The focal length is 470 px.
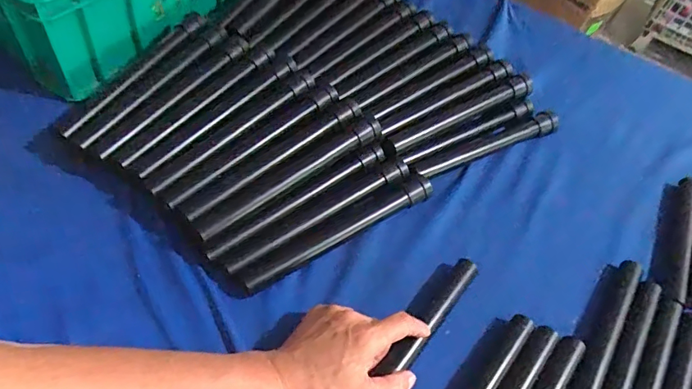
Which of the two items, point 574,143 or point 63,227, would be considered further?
point 574,143

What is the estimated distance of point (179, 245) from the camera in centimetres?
47.6

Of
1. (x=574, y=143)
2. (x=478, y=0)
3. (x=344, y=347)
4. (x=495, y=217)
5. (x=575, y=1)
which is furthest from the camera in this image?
(x=575, y=1)

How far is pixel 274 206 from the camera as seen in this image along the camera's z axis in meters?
0.503

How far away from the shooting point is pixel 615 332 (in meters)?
0.484

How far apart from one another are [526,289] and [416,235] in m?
0.143

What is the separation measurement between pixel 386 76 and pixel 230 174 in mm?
264

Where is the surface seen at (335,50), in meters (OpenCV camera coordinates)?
(-0.014, -0.202, 0.662)

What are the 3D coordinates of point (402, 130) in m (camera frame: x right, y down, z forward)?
(0.071, -0.079, 0.587)

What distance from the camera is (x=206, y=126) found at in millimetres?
534

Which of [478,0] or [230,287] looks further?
[478,0]

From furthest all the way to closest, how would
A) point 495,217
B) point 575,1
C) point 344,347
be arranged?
point 575,1 > point 495,217 > point 344,347

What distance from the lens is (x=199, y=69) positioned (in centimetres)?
58.2

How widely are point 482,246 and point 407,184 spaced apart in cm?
11.9

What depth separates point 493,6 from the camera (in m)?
0.861

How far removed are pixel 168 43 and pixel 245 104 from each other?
148 millimetres

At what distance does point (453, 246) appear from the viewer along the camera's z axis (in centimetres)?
55.8

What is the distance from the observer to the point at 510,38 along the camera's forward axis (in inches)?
30.60

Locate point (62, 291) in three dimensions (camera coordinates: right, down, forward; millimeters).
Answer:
(-280, 96, 465)

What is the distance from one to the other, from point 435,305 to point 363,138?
0.209 m

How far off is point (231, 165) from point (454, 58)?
360 millimetres

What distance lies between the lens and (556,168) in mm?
635

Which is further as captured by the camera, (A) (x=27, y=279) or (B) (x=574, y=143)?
(B) (x=574, y=143)
